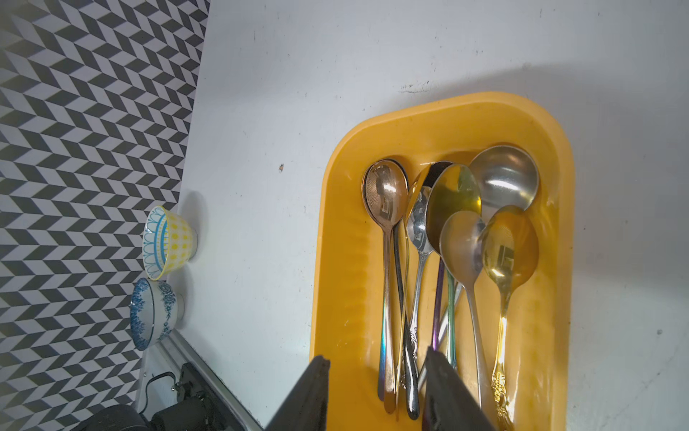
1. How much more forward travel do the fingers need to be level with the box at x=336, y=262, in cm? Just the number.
10.5
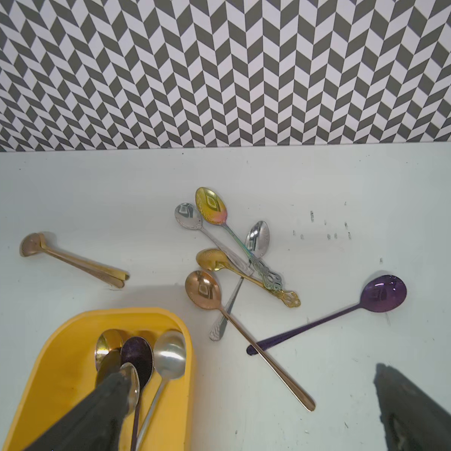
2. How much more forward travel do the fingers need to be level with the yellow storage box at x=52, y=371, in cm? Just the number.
12.0
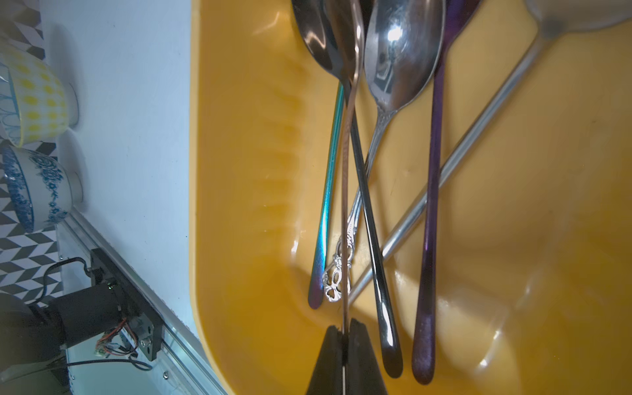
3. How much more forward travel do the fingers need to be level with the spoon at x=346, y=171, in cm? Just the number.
5.9
